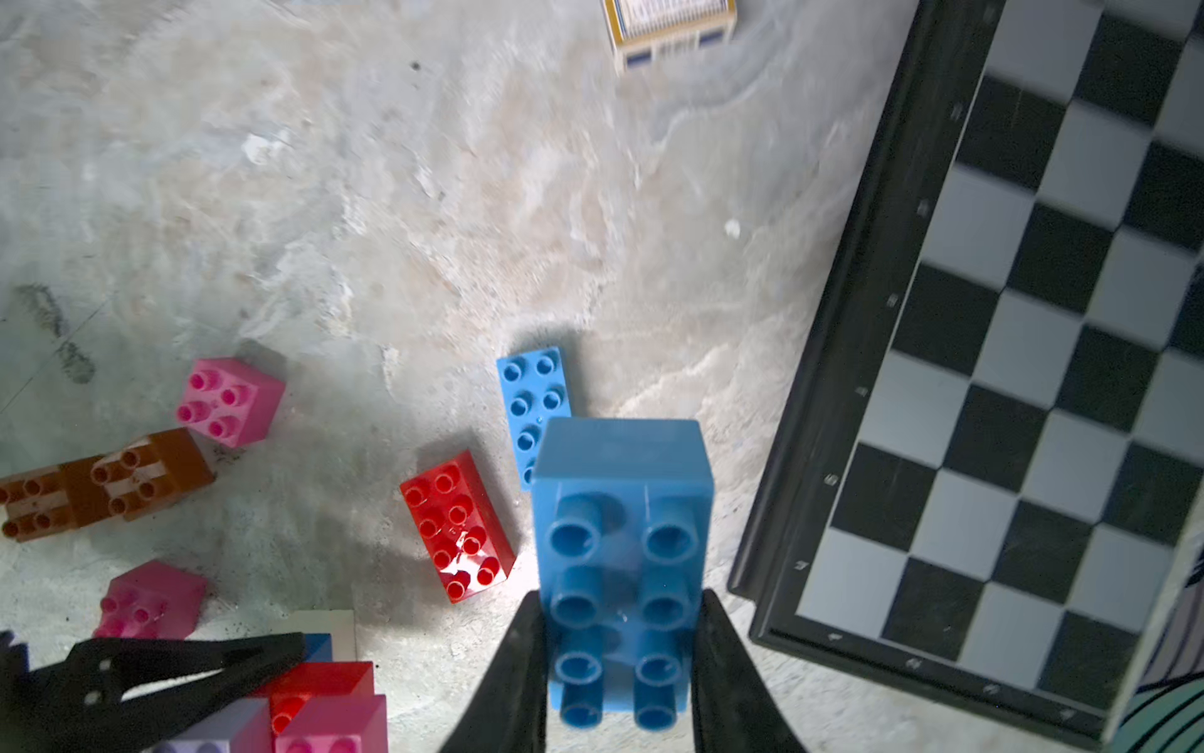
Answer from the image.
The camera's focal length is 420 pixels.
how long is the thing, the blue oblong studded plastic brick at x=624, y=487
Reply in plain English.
0.061 metres, roughly.
